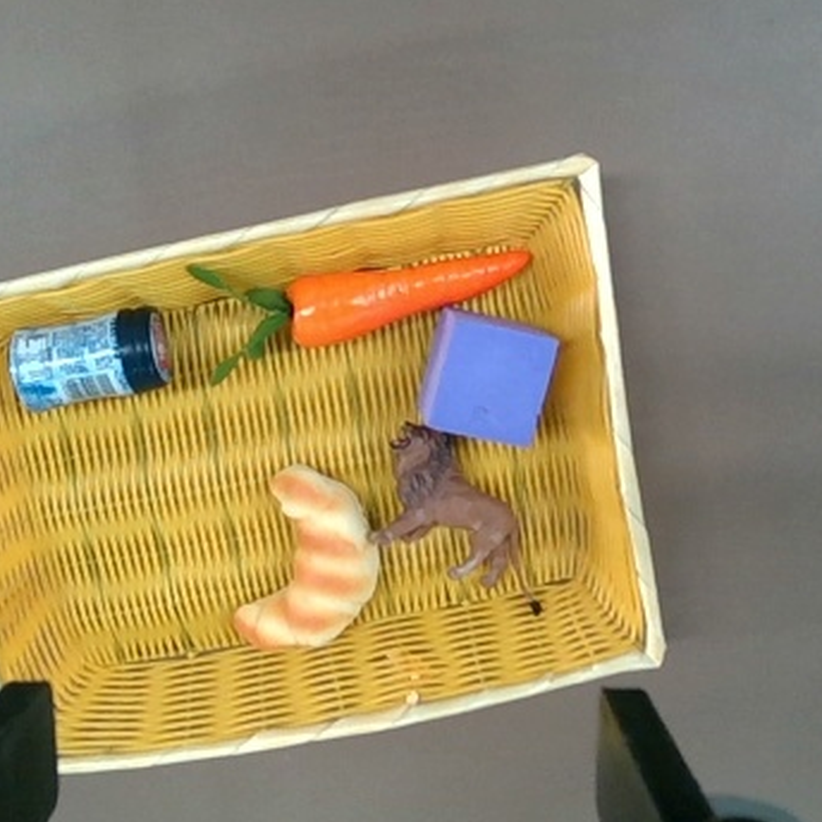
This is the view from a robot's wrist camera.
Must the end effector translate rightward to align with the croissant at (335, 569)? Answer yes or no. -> No.
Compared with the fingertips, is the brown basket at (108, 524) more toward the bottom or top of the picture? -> The brown basket at (108, 524) is closer to the top edge than the fingertips.
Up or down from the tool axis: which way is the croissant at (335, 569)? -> For pointing at the croissant at (335, 569), the required vertical shift in the gripper's own frame is down.
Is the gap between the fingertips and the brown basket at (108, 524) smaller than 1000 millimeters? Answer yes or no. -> Yes.
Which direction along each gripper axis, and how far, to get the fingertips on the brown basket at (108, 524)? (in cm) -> Move the gripper 16.5 centimeters to the left, 8.2 centimeters down and 40.4 centimeters forward.
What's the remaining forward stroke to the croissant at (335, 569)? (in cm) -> That'd be 37.7 centimeters.
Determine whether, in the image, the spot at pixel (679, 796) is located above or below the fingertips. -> The spot at pixel (679, 796) appears below the fingertips in the image.
